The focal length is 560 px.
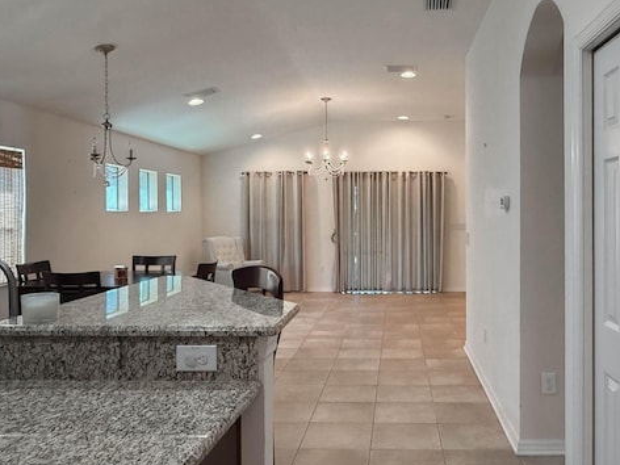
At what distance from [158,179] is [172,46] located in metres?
4.44

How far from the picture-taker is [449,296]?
31.3 ft

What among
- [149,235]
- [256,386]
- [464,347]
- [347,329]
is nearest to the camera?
[256,386]

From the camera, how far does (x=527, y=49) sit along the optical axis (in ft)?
9.57

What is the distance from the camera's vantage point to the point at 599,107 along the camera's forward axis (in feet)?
6.41

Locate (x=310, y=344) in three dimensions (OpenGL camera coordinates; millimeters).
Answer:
(11, -1195, -5977)

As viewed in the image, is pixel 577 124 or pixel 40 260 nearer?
pixel 577 124

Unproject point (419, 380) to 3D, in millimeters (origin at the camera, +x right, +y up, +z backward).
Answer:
(909, -1224, -4584)

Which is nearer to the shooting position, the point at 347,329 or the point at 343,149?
the point at 347,329

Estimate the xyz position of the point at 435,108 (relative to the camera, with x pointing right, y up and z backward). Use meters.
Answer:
(1.93, 1.91, -8.62)

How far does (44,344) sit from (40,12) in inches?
126

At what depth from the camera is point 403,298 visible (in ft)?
30.6

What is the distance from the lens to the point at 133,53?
517 centimetres

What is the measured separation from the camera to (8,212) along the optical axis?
581cm

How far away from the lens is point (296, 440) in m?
3.40

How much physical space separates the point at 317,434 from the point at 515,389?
1.24m

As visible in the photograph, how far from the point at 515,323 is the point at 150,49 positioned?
3.90 meters

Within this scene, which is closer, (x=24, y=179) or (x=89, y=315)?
(x=89, y=315)

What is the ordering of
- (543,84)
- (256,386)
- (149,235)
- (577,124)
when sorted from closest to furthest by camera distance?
(256,386) → (577,124) → (543,84) → (149,235)

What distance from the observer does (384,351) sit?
5.66 meters

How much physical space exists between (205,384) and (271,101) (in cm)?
662

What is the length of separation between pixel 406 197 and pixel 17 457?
9244mm

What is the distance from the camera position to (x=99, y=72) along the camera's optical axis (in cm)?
552
